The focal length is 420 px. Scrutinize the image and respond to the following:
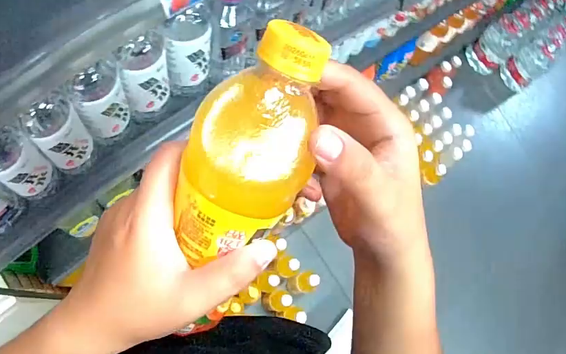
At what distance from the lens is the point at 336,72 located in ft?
0.723

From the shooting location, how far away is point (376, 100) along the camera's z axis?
0.225 metres

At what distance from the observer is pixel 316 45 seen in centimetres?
17.9

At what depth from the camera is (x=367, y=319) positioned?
11.71 inches

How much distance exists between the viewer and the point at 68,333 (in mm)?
222

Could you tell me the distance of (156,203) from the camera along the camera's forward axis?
221mm

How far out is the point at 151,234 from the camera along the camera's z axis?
21.7 cm

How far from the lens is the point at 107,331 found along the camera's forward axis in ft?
0.706

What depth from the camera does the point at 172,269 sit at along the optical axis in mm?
218
